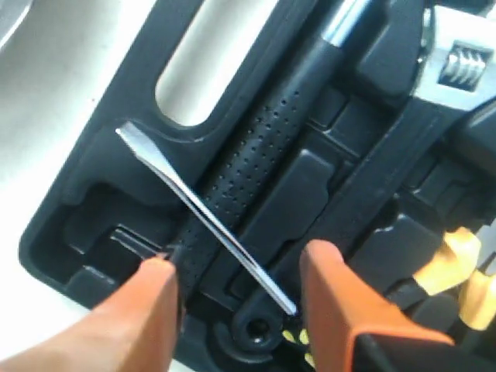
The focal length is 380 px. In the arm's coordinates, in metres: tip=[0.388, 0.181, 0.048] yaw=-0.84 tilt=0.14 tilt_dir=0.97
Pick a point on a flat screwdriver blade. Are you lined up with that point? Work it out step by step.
Flat screwdriver blade: at (194, 203)
Spot straight below the gripper: (246, 235)
Error right in the picture ≈ -0.019 m
Error up in the picture ≈ 0.015 m
Picture right, in the arm's axes = (cos(yaw), sin(yaw)) = (cos(-0.84), sin(-0.84)) = (0.667, -0.745)
Picture up, in the arm's axes = (-sin(yaw), cos(yaw)) = (0.745, 0.667)
Move = error right × picture right + error up × picture up = -0.019 × (0.667, -0.745) + 0.015 × (0.745, 0.667) = (-0.001, 0.024) m
Target = tip + move = (0.388, 0.181) + (-0.001, 0.024) = (0.387, 0.205) m
Distance to move = √((-0.001)² + 0.024²) = 0.024 m
Lined up (within 0.02 m)? 0.024 ≥ 0.02, so no
